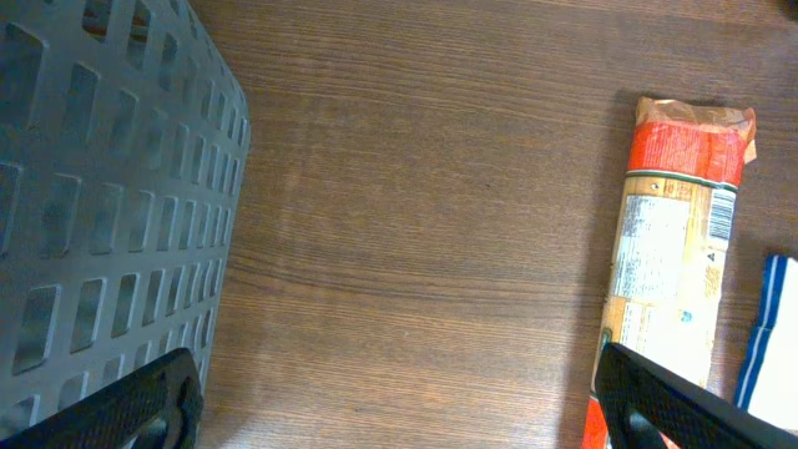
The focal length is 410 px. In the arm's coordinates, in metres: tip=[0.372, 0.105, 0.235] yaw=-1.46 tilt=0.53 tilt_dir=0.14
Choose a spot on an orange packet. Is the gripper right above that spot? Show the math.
Orange packet: pixel (675, 261)
Going straight down, the gripper lands at: (403, 287)
Error right in the picture ≈ 0.207 m
Error up in the picture ≈ 0.025 m
Picture right, in the arm's axes = (cos(yaw), sin(yaw)) = (cos(-1.46), sin(-1.46)) = (0.111, -0.994)
Picture up, in the arm's axes = (-sin(yaw), cos(yaw)) = (0.994, 0.111)
Move = error right · picture right + error up · picture up = 0.207 · (0.111, -0.994) + 0.025 · (0.994, 0.111) = (0.048, -0.203) m
Target = tip + move = (0.372, 0.105) + (0.048, -0.203) = (0.420, -0.098) m
Distance to move = √(0.048² + (-0.203)²) = 0.209 m
Lined up (within 0.02 m)? 0.209 ≥ 0.02, so no
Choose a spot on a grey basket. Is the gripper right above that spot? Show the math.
Grey basket: pixel (101, 198)
Going straight down, the gripper lands at: (403, 287)
Error right in the picture ≈ -0.126 m
Error up in the picture ≈ 0.049 m
Picture right, in the arm's axes = (cos(yaw), sin(yaw)) = (cos(-1.46), sin(-1.46)) = (0.111, -0.994)
Picture up, in the arm's axes = (-sin(yaw), cos(yaw)) = (0.994, 0.111)
Move = error right · picture right + error up · picture up = -0.126 · (0.111, -0.994) + 0.049 · (0.994, 0.111) = (0.035, 0.131) m
Target = tip + move = (0.372, 0.105) + (0.035, 0.131) = (0.407, 0.236) m
Distance to move = √(0.035² + 0.131²) = 0.136 m
Lined up (within 0.02 m)? 0.136 ≥ 0.02, so no
